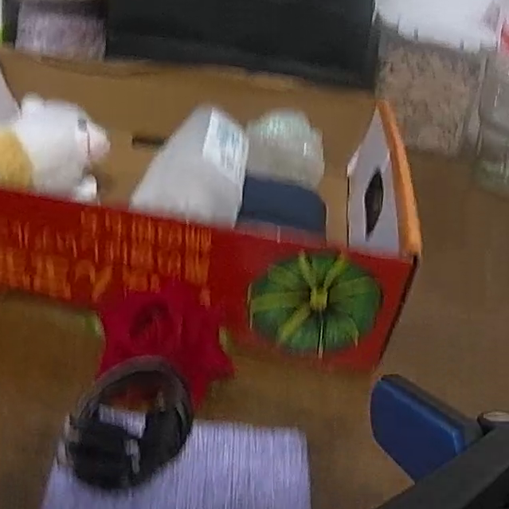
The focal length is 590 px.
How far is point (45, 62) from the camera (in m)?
0.473
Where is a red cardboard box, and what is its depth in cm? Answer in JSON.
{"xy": [323, 304], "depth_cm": 25.6}
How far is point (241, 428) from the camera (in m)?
0.236
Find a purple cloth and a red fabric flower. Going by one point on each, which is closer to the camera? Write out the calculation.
Purple cloth: at (239, 480), depth ≈ 21.5 cm
Red fabric flower: at (168, 323), depth ≈ 24.6 cm
Compare the depths: 21.5 < 24.6
Closer to the camera: purple cloth
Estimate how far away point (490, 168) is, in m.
0.482
